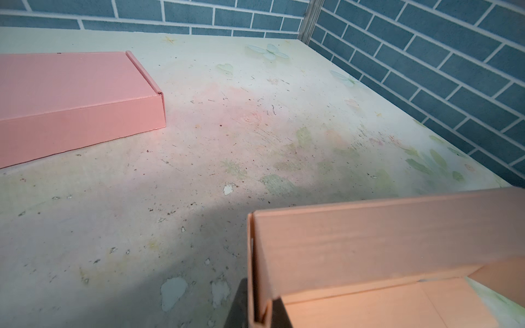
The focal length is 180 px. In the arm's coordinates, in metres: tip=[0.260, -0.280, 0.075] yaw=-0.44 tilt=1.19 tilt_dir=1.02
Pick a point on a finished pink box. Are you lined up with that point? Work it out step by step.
Finished pink box: pixel (77, 100)
Going straight down, the gripper lands at: (230, 308)
Error right in the image ≈ -0.165 m
Error up in the image ≈ 0.146 m
Image right, in the arm's axes = (cos(yaw), sin(yaw)) = (cos(-0.44), sin(-0.44)) = (0.905, -0.426)
Image up, in the arm's axes = (-sin(yaw), cos(yaw)) = (0.426, 0.905)
Move = error right × image right + error up × image up = -0.165 × (0.905, -0.426) + 0.146 × (0.426, 0.905) = (-0.087, 0.202) m
New position = tip + move = (0.260, -0.280) + (-0.087, 0.202) = (0.173, -0.078) m
Length of the move = √((-0.087)² + 0.202²) = 0.220 m
Lined up (within 0.02 m)? 0.220 ≥ 0.02, so no
